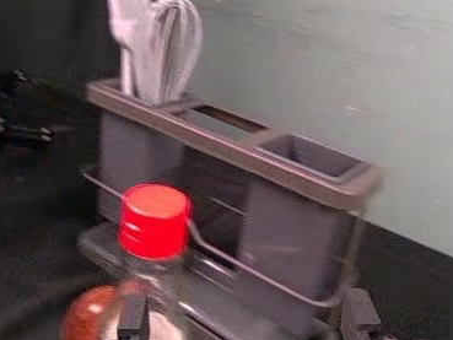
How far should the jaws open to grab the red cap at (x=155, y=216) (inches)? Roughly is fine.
1
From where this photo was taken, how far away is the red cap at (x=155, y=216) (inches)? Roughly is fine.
8
